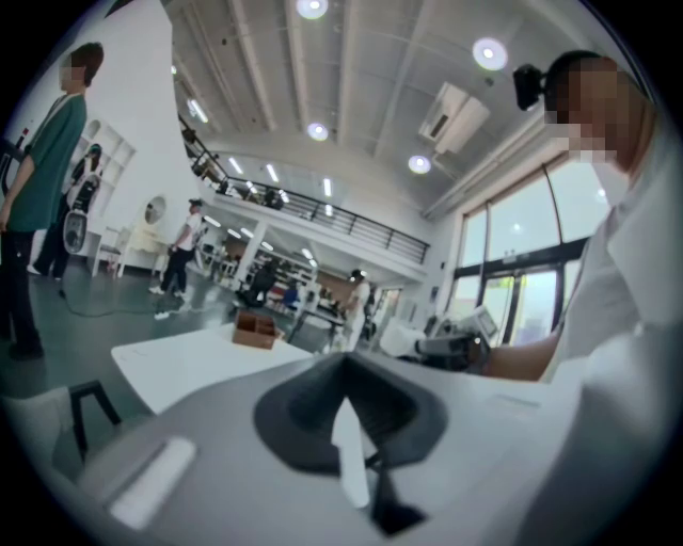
> In this picture, how far from the camera is the spot at (439, 188) in centimetres? Roughly is fine.
473
> Which has the larger distance to the camera, the spot at (215, 364) or the spot at (323, 231)?
spot at (323, 231)
> What distance is the spot at (330, 230) from the camera at in centimetres? Roughly is fine.
445
> Roughly how far is the spot at (439, 188) from the spot at (330, 230) in the actual scene in centimetres? Roughly is fine.
412
> What distance separates the spot at (429, 315) from the camera in centimetres? Roughly is fine.
366
> The spot at (429, 315) and the spot at (215, 364): distance in centimetres? Roughly is fine.
423
> Next, the distance between the spot at (241, 277) and the spot at (323, 231). Give it in centimetres. Roughly is fine.
274
